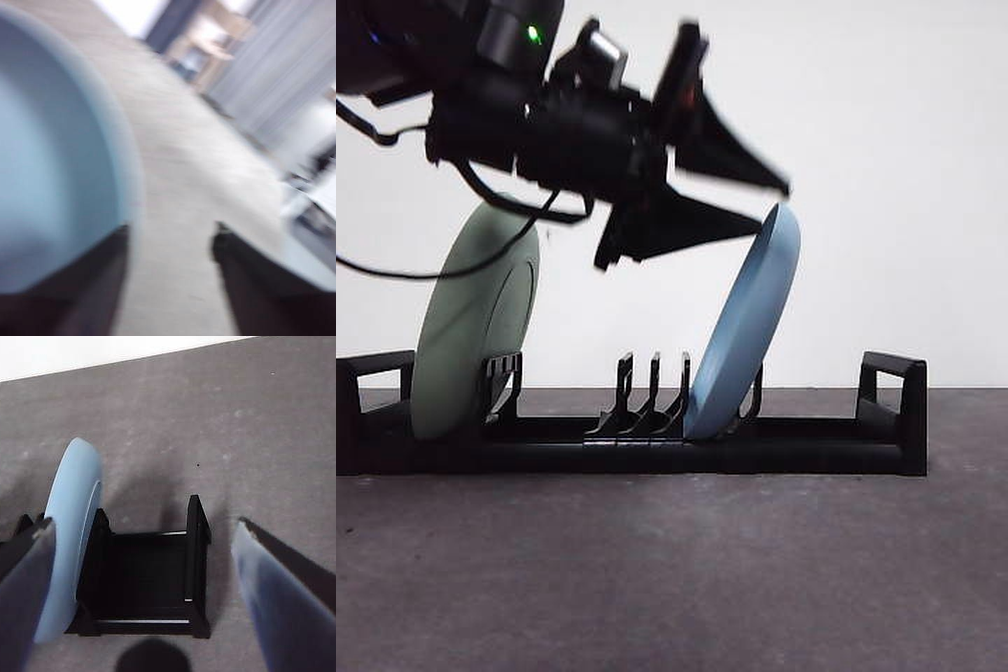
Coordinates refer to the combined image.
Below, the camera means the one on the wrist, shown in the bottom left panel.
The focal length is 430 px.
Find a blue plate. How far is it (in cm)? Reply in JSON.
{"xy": [67, 533], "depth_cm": 34.9}
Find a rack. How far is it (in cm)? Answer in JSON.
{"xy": [148, 580], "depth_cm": 48.2}
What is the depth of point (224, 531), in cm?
50.5
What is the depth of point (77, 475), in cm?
36.8
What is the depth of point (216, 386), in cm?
69.2
